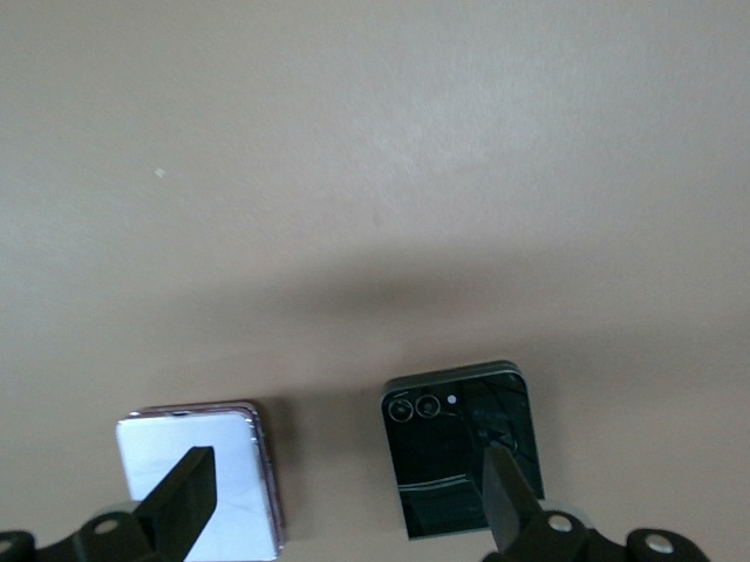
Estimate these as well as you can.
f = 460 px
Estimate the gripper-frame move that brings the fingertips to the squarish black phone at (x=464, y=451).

right by 52 millimeters, then down by 23 millimeters, then forward by 54 millimeters

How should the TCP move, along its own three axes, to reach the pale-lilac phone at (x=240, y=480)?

left by 59 millimeters, then down by 42 millimeters, then forward by 60 millimeters

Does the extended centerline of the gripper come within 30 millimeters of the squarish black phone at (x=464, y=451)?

no

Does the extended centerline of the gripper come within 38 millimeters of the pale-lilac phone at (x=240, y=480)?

no

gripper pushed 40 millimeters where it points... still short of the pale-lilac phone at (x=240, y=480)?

yes

